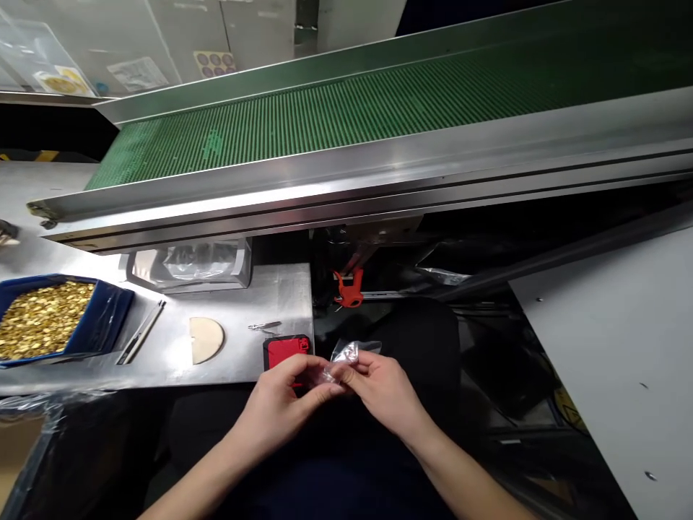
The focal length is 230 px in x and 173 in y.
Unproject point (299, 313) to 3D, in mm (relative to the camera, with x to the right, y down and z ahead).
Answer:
(-95, 139, 441)

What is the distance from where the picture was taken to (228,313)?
0.415 meters

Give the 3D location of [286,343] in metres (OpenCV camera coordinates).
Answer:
(-0.101, 0.184, 0.370)

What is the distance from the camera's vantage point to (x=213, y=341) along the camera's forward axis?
371mm

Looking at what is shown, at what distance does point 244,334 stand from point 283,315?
81 mm

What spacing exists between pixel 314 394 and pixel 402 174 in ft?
1.122

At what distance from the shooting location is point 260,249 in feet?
1.819

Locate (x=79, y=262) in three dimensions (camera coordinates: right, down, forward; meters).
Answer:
(-0.562, 0.007, 0.411)

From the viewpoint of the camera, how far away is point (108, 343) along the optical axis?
337 mm

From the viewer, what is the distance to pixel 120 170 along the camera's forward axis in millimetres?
316

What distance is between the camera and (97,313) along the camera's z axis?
12.48 inches

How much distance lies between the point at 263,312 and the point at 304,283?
113 millimetres

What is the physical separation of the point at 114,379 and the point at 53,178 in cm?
66.0

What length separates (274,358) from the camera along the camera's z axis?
1.175 ft

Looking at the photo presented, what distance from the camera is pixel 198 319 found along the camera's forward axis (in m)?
0.384

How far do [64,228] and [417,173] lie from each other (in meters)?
0.451

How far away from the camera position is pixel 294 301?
17.86 inches

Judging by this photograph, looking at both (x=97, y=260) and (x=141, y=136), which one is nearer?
(x=141, y=136)

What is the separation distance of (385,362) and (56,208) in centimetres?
53.6
